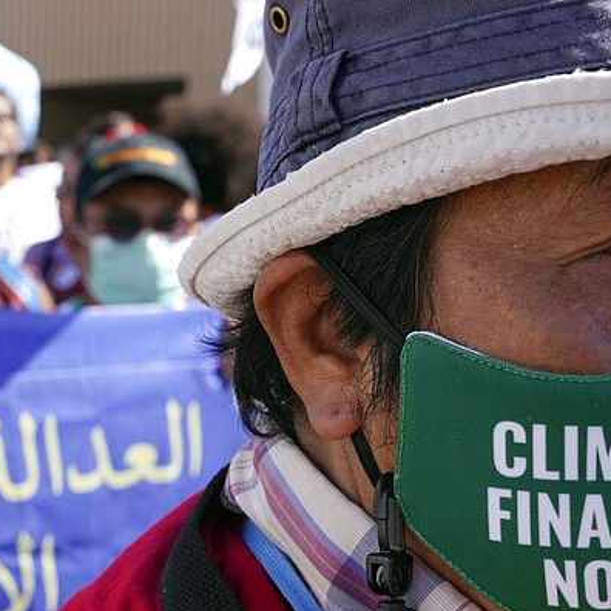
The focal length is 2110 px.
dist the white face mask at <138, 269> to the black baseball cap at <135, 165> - 0.20 m.
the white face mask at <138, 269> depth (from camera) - 3.55 m.
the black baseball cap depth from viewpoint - 3.64 m.
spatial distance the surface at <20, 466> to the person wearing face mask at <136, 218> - 0.93 m.
